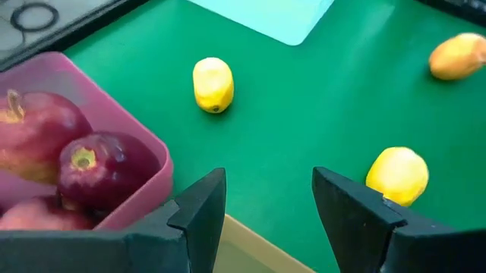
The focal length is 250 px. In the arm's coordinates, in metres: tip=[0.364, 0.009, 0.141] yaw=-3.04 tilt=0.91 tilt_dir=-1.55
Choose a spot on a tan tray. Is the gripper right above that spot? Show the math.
Tan tray: pixel (248, 255)
Going straight down, the gripper lands at: (246, 226)
Error right in the picture: about 0.008 m
Error up in the picture: about -0.014 m
Picture right, in the arm's axes = (cos(yaw), sin(yaw)) = (cos(-3.04), sin(-3.04)) = (-0.995, -0.101)
Picture up, in the arm's axes = (-sin(yaw), cos(yaw)) = (0.101, -0.995)
Move = error right * picture right + error up * picture up = 0.008 * (-0.995, -0.101) + (-0.014) * (0.101, -0.995) = (-0.009, 0.013) m
Goal = tip + move = (0.364, 0.009) + (-0.009, 0.013) = (0.355, 0.022) m
Length of the move = sqrt((-0.009)^2 + 0.013^2) = 0.016 m
Lined up (within 0.02 m)? 0.016 < 0.02, so yes
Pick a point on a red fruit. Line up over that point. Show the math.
Red fruit: pixel (42, 120)
Going straight down, the gripper lands at: (246, 226)
Error right in the picture: about -0.165 m
Error up in the picture: about 0.072 m
Picture right, in the arm's axes = (cos(yaw), sin(yaw)) = (cos(-3.04), sin(-3.04)) = (-0.995, -0.101)
Picture up, in the arm's axes = (-sin(yaw), cos(yaw)) = (0.101, -0.995)
Move = error right * picture right + error up * picture up = -0.165 * (-0.995, -0.101) + 0.072 * (0.101, -0.995) = (0.171, -0.055) m
Goal = tip + move = (0.364, 0.009) + (0.171, -0.055) = (0.535, -0.046) m
Length of the move = sqrt(0.171^2 + (-0.055)^2) = 0.180 m
Lined up to begin with (within 0.02 m)? 0.180 >= 0.02, so no
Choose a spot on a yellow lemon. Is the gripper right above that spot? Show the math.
Yellow lemon: pixel (397, 177)
Going straight down, the gripper lands at: (246, 226)
Error right in the picture: about 0.142 m
Error up in the picture: about 0.047 m
Picture right, in the arm's axes = (cos(yaw), sin(yaw)) = (cos(-3.04), sin(-3.04)) = (-0.995, -0.101)
Picture up, in the arm's axes = (-sin(yaw), cos(yaw)) = (0.101, -0.995)
Move = error right * picture right + error up * picture up = 0.142 * (-0.995, -0.101) + 0.047 * (0.101, -0.995) = (-0.137, -0.061) m
Goal = tip + move = (0.364, 0.009) + (-0.137, -0.061) = (0.227, -0.052) m
Length of the move = sqrt((-0.137)^2 + (-0.061)^2) = 0.150 m
Lined up (within 0.02 m)? 0.150 >= 0.02, so no
